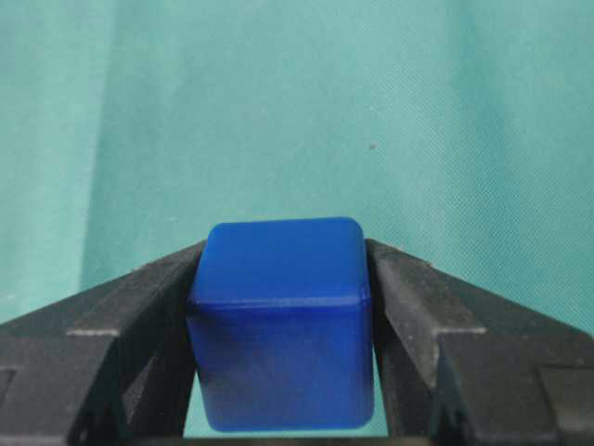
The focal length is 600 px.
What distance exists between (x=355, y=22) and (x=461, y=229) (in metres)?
0.109

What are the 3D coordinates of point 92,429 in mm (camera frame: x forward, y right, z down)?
(81, -27, 26)

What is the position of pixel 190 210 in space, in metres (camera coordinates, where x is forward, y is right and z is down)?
(0.261, -0.044, -0.009)

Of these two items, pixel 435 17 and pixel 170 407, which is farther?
pixel 435 17

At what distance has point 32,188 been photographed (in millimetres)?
262

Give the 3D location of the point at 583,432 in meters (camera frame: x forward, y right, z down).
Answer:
(0.078, 0.038, 0.026)

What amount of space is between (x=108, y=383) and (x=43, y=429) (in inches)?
0.40

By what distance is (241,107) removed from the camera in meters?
0.273

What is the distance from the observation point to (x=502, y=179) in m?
0.268

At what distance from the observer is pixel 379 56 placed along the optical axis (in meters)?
0.281

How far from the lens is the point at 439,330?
0.317 feet

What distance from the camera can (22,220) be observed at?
258mm

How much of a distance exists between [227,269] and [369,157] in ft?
0.517

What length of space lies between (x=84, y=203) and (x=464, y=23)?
0.193m

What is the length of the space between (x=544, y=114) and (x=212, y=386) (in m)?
0.218

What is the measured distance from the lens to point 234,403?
4.95 inches

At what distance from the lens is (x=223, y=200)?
26.3 centimetres

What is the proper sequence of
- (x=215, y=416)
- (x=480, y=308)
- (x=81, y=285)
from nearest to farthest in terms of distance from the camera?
(x=480, y=308), (x=215, y=416), (x=81, y=285)

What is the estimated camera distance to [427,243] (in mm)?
261

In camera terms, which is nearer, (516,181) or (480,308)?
(480,308)

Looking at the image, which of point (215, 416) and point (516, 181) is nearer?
point (215, 416)

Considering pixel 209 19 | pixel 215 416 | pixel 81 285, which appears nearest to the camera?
pixel 215 416
